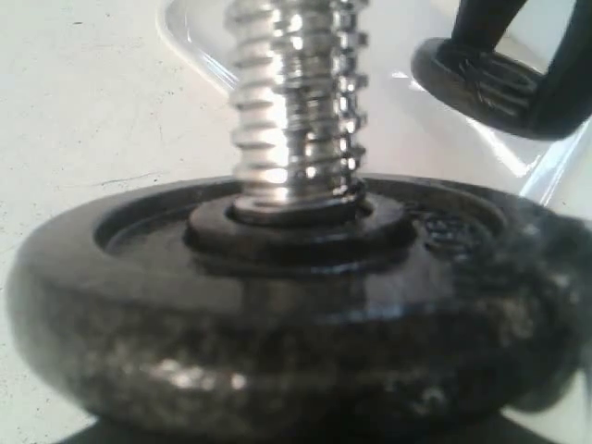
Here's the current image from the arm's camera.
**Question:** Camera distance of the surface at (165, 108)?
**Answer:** about 0.268 m

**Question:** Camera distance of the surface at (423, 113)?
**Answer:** about 0.303 m

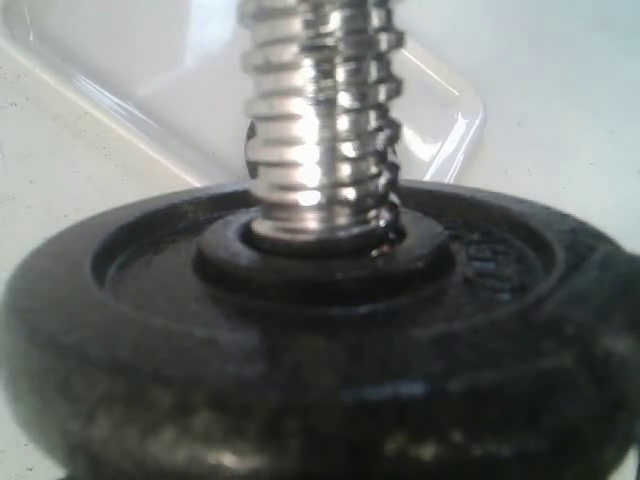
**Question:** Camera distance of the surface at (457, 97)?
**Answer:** about 0.360 m

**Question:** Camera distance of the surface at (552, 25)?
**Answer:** about 0.443 m

